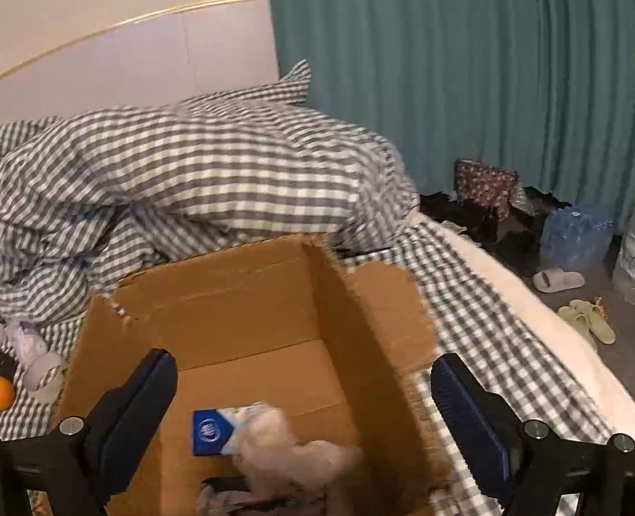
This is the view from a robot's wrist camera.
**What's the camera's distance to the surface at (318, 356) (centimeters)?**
40.7

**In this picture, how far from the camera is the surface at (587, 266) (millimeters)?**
1351

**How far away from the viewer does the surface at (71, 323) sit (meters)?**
0.500

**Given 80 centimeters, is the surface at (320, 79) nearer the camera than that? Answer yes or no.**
No

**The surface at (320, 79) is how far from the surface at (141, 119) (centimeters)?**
114.9

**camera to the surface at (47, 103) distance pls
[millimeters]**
978

